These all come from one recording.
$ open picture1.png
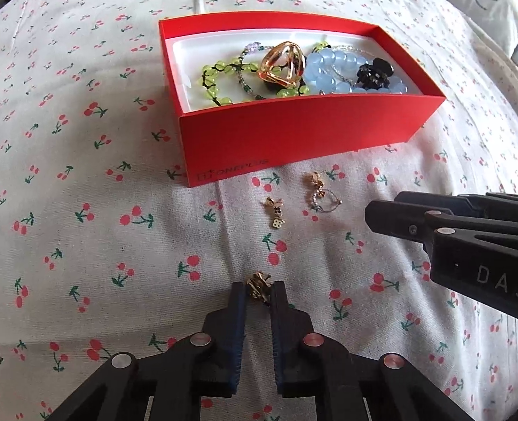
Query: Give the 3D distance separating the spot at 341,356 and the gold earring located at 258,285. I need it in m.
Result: 0.063m
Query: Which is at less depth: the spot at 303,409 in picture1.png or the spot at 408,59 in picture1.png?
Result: The spot at 303,409 in picture1.png
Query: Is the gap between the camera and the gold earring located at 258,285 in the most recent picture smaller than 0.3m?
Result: Yep
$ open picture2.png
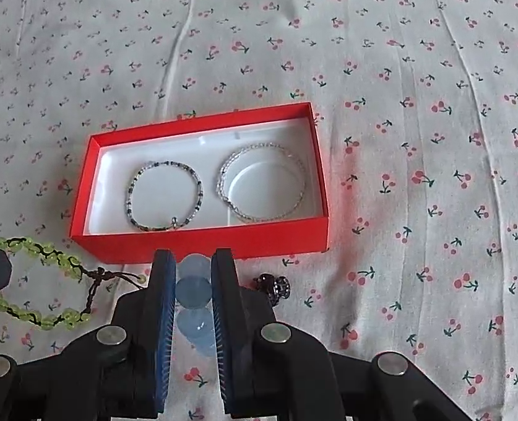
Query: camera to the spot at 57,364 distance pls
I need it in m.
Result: 0.066m
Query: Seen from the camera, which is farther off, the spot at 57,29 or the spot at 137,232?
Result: The spot at 57,29
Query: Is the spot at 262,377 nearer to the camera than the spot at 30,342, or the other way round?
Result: The spot at 262,377
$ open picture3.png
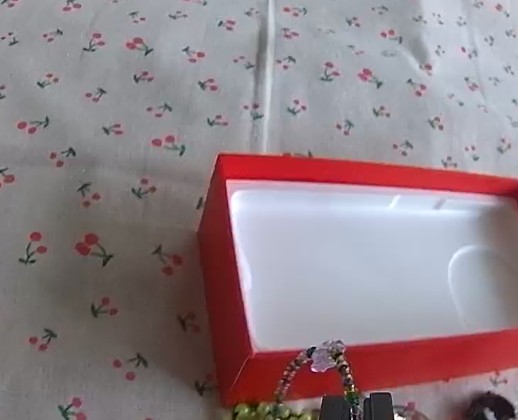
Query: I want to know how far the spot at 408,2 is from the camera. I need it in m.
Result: 0.421m
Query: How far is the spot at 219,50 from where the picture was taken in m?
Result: 0.344m
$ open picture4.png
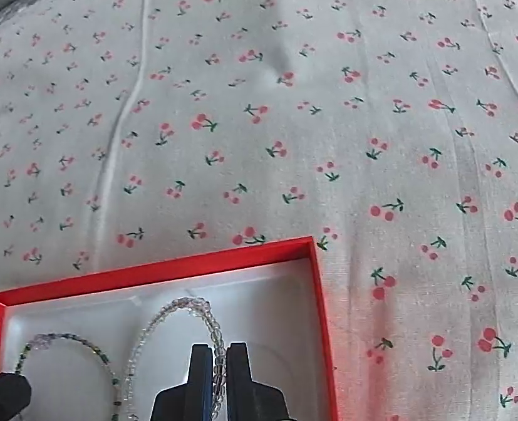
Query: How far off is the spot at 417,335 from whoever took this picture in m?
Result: 0.170m
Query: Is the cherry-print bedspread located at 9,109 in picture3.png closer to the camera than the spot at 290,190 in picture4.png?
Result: Nope
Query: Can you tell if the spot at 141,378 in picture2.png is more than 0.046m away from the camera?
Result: Yep
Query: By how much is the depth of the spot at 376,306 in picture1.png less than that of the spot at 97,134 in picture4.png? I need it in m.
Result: 0.164m
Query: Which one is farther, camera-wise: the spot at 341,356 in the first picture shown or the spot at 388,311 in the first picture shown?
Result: The spot at 388,311 in the first picture shown
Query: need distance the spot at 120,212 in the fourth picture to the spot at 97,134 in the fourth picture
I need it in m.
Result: 0.083m
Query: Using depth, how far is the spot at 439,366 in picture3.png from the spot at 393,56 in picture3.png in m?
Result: 0.252m
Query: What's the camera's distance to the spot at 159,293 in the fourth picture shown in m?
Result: 0.172m
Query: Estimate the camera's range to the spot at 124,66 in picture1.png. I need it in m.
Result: 0.164m
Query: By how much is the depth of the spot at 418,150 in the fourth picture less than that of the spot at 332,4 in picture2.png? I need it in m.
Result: 0.159m
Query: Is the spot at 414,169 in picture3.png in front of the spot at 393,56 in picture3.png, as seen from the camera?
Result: Yep
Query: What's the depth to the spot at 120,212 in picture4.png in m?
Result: 0.249m
